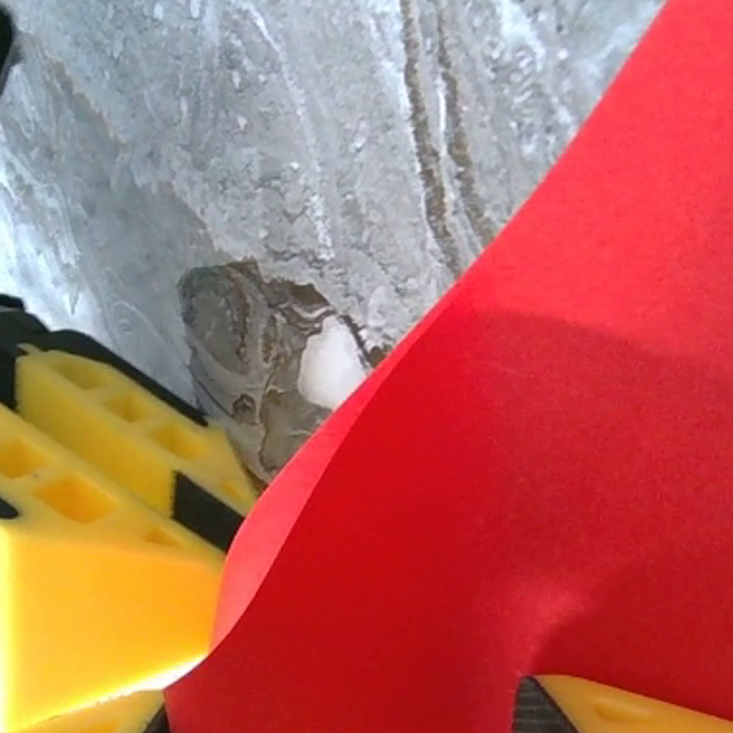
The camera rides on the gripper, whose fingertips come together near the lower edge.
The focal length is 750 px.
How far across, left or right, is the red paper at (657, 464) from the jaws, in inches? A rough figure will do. right: 1 inch
